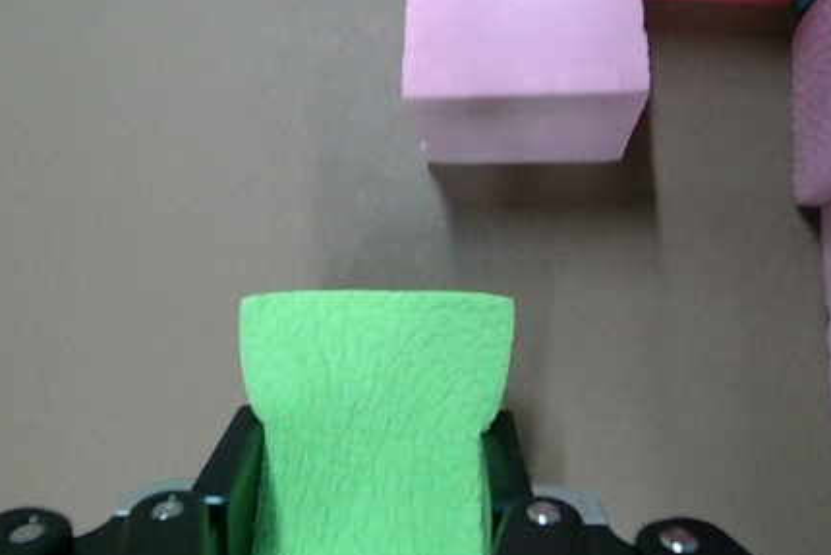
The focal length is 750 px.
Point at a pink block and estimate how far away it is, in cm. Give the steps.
Position in the image: (524, 57)
Edge pixels: (407, 28), (643, 24)
Size in the image = √((643 - 407)² + (28 - 24)²) = 236 px
Physical size ≈ 6.1 cm
Depth = focal length · physical size / size in the image = 750 · 6.1 / 236 = 19.4 cm
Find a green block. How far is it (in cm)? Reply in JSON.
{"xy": [373, 385], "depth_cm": 15.2}
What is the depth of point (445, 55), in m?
0.19
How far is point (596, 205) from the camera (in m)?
0.24
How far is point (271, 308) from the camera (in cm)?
15.6
